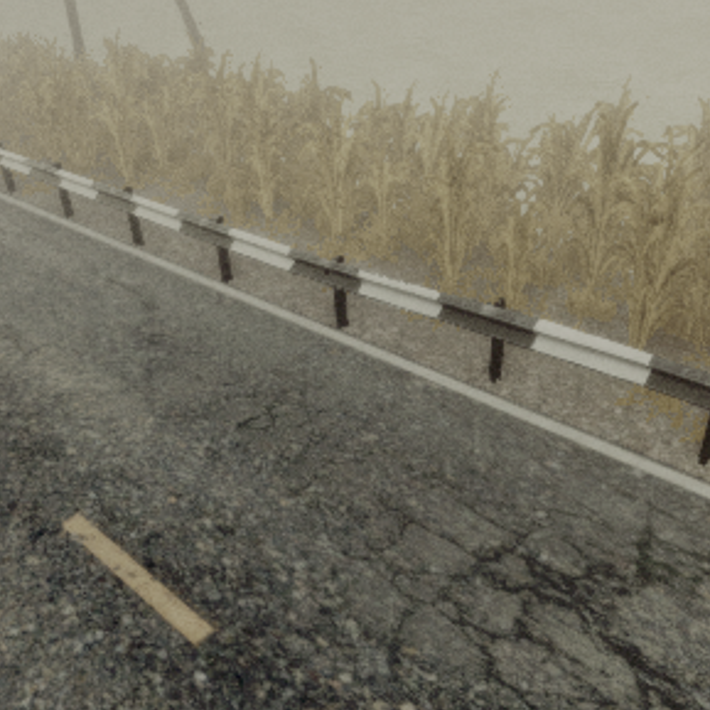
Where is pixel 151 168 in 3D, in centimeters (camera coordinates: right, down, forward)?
(-379, -338, 1427)

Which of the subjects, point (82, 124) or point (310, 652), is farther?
point (82, 124)

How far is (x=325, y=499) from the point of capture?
6.36 meters

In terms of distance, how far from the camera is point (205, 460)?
6.82 meters

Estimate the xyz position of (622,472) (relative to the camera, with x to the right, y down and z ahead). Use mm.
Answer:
(2142, 988, 6666)

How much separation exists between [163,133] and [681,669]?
12196 millimetres

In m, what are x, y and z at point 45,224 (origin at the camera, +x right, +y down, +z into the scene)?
(-4.89, -2.02, 11.98)

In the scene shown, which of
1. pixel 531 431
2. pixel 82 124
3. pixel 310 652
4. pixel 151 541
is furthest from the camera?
pixel 82 124

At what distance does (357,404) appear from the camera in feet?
24.8

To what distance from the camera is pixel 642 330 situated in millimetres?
8384

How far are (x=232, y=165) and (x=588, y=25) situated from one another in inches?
595

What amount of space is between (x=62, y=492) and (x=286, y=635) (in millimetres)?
2530

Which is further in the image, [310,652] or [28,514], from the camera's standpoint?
[28,514]

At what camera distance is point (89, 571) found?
18.8ft

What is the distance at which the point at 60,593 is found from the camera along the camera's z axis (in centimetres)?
555

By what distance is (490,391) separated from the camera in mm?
7832

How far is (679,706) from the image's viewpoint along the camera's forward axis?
4775mm

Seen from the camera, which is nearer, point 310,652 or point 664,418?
point 310,652

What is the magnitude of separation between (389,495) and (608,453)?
1931 mm

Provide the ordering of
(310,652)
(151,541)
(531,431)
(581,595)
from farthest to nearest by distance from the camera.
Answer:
(531,431) → (151,541) → (581,595) → (310,652)

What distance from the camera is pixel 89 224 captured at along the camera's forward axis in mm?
12183

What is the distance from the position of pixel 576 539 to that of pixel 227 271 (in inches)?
231

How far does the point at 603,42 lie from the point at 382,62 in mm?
5870
